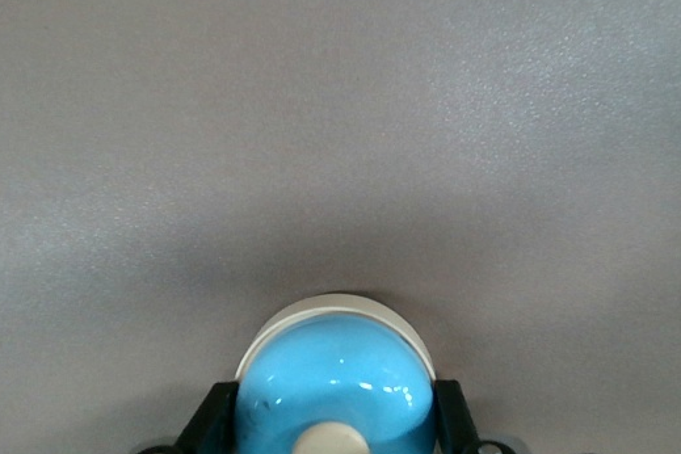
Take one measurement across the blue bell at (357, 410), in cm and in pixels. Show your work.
Actual size ≈ 5.1 cm
Opposite edges: (235, 410), (432, 410)
Size in pixels = 432 - 235 = 197 px
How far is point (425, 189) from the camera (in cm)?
15.8
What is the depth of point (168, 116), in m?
0.164
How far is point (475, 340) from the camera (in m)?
0.161
